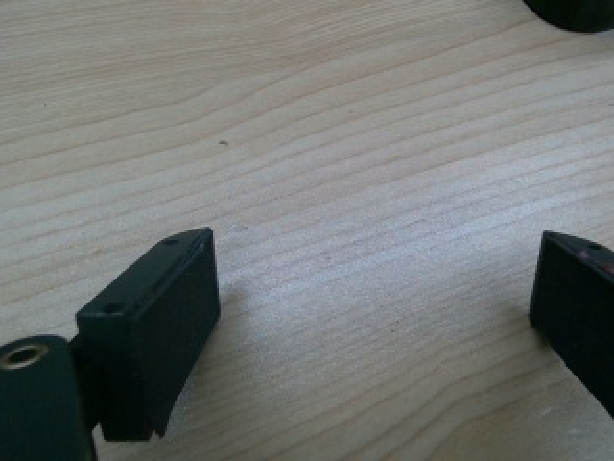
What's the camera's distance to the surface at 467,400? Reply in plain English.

Roughly 9.6cm.

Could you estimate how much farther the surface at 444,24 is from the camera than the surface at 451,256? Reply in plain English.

Something like 4.4cm.

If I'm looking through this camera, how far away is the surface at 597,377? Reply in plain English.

I'd estimate 6.9cm.

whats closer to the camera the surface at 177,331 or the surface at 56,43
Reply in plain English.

That would be the surface at 177,331.

